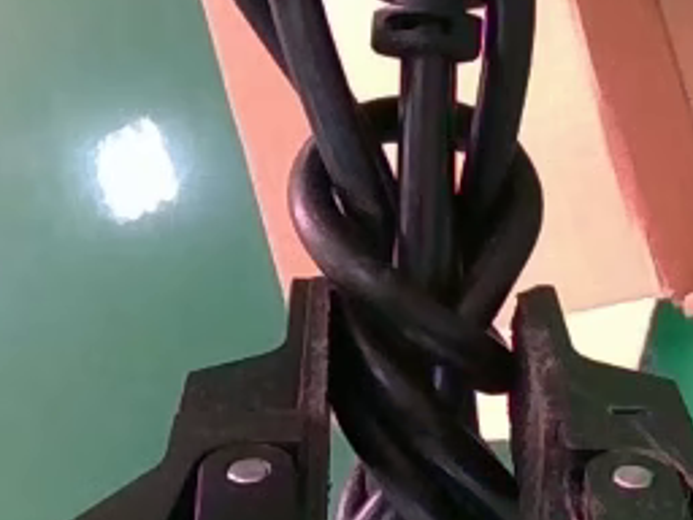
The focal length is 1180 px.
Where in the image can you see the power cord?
(410, 166)

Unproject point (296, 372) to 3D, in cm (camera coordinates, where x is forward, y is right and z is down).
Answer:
(14.1, -0.6, 1.4)

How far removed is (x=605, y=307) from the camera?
18.39 inches

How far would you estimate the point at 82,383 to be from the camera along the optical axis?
0.717m

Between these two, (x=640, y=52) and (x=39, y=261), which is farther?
(x=39, y=261)

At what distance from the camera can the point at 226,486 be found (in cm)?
11.9

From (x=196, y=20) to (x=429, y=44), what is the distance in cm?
47.0

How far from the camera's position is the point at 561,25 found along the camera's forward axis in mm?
456

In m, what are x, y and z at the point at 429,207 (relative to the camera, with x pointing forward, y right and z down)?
(0.156, 0.011, -0.007)

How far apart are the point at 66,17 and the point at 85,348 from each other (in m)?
0.193

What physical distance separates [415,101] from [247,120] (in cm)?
43.6

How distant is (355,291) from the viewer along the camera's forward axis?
0.155 metres

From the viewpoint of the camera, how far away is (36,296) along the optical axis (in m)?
0.734

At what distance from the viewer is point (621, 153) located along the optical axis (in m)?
0.433

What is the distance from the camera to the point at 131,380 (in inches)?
26.98

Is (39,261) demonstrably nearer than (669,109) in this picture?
No

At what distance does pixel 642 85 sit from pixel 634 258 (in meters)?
0.065
